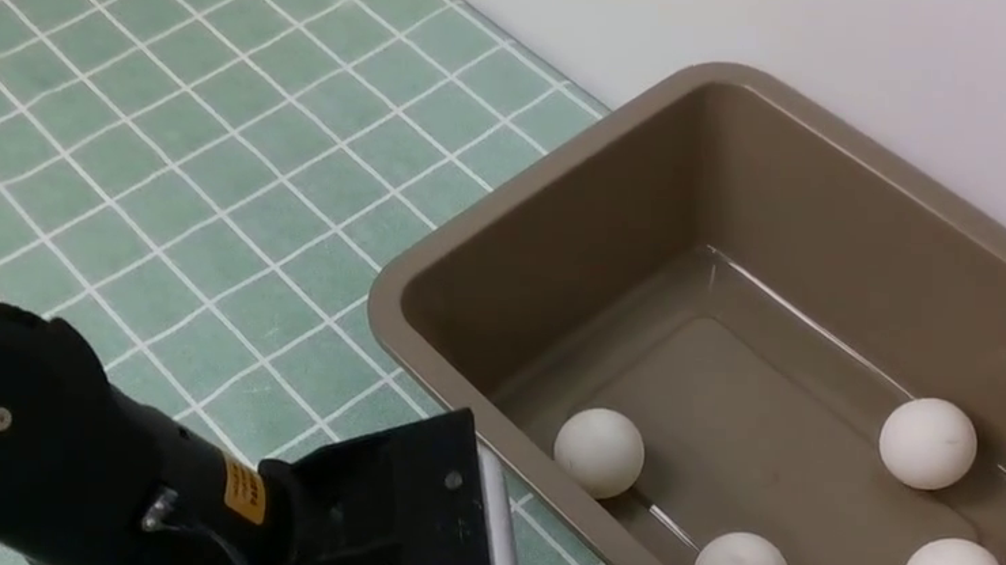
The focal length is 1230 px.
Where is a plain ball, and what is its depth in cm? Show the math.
Position in the image: (929, 429)
Edge pixels: (895, 410), (962, 478)
Size in pixels = √((962 − 895)² + (478 − 410)²) = 95 px
Real size ≈ 4.0 cm
Distance = focal length × real size ÷ size in pixels = 1230 × 4.0 ÷ 95 = 51.8 cm
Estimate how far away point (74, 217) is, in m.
0.655
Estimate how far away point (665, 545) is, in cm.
54.3
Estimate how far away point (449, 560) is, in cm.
35.3
